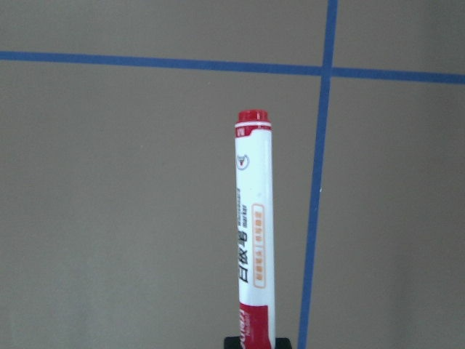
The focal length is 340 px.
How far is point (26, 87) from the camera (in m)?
0.40
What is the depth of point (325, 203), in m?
0.38
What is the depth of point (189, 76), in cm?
37.3
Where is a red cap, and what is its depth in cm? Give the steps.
Position in the image: (254, 114)
Edges: (238, 115), (267, 115)
Size in pixels = 267 - 238 = 29 px
Physical size ≈ 1.1 cm
Depth = focal length * physical size / size in pixels = 340 * 1.1 / 29 = 12.9 cm
